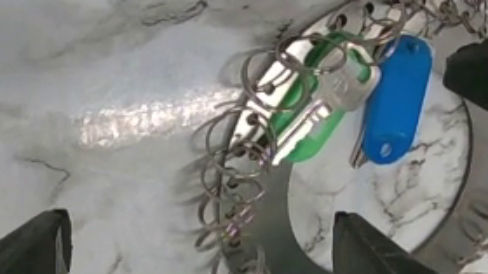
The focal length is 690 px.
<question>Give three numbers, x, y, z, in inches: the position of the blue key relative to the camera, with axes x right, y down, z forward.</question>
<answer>(2.4, -0.5, 9.7)</answer>
